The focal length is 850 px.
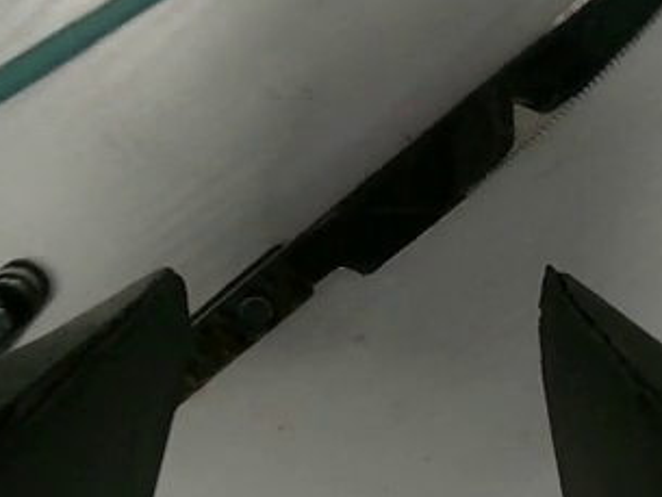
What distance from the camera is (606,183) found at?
0.178 m

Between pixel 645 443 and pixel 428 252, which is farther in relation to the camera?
pixel 428 252

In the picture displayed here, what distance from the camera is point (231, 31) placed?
166 millimetres

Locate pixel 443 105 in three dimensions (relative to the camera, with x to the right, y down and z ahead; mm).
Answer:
(23, -29, 171)

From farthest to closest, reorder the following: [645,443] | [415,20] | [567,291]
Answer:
[415,20]
[567,291]
[645,443]

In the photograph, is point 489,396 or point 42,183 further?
point 489,396

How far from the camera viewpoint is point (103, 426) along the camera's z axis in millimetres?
111

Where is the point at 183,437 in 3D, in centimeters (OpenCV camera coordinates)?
(-3.5, 4.4, 20.8)

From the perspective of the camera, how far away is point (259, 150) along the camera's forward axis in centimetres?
17.6

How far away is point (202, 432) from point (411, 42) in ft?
0.343

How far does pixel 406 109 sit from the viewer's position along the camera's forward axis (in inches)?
6.77

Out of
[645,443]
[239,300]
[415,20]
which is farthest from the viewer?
[239,300]

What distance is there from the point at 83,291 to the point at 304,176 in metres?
0.056

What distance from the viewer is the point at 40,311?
0.193 metres

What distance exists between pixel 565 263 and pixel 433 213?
0.033 meters

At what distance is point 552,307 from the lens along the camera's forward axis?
0.462 ft

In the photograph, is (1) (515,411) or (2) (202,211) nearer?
(2) (202,211)

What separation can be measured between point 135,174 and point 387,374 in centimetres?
7.3

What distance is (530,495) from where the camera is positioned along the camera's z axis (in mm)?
215

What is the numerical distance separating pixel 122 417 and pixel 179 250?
7.2 centimetres

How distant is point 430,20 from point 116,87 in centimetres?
6.4

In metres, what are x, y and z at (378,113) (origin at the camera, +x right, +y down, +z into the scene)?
(0.010, -0.028, 0.172)

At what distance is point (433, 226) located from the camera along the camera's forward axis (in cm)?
18.3
